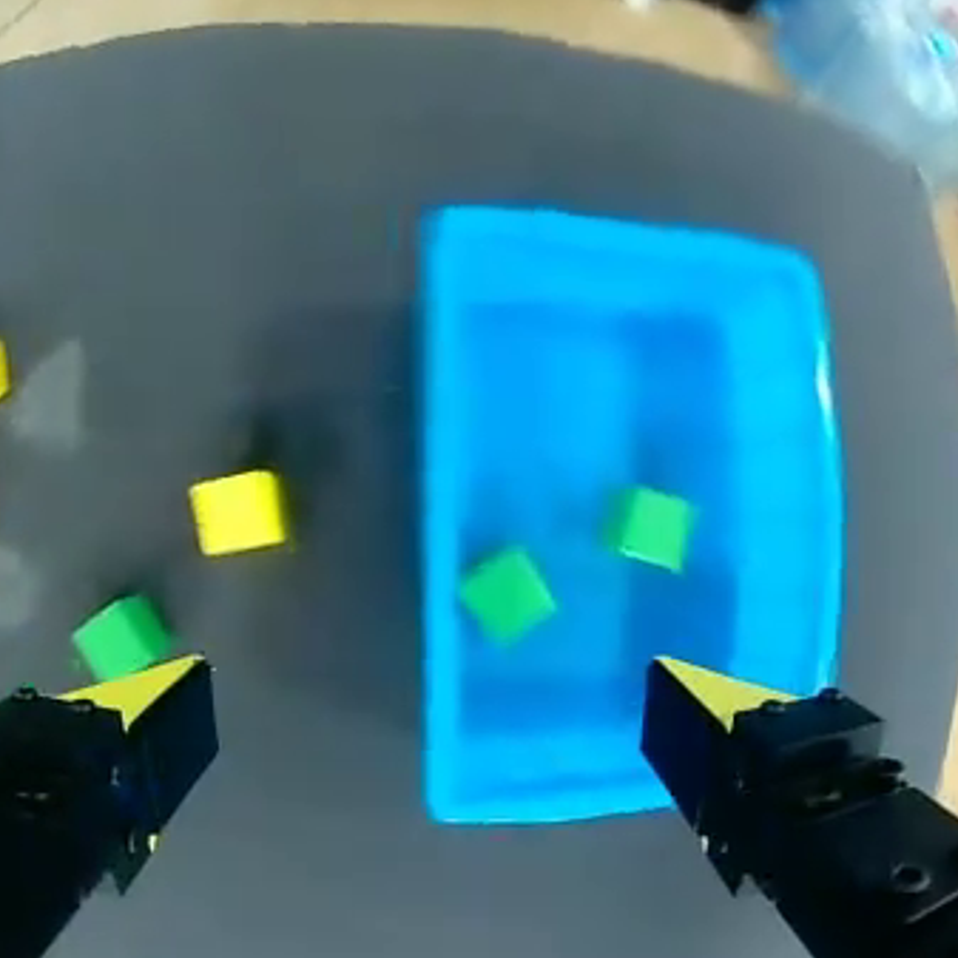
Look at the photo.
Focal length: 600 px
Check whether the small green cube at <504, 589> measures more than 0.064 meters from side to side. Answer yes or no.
No.
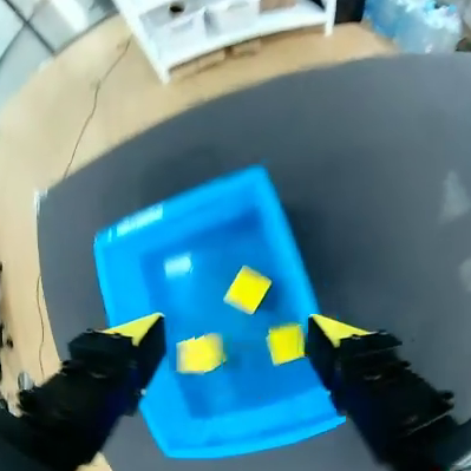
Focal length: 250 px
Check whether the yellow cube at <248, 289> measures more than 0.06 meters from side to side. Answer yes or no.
No.
